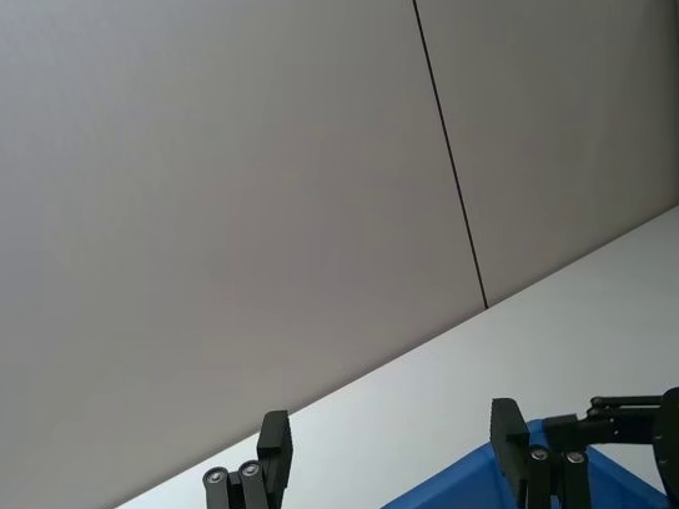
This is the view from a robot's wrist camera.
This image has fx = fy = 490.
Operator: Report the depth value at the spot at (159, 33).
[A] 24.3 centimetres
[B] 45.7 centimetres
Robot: B
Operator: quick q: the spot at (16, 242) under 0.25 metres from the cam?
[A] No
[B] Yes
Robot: A
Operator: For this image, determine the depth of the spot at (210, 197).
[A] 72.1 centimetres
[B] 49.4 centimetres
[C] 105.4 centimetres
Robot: B
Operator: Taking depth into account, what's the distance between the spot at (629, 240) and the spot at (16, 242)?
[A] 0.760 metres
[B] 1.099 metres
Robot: A
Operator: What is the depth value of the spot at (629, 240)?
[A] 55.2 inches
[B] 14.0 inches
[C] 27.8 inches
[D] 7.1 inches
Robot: C
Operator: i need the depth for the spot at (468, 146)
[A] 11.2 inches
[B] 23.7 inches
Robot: B
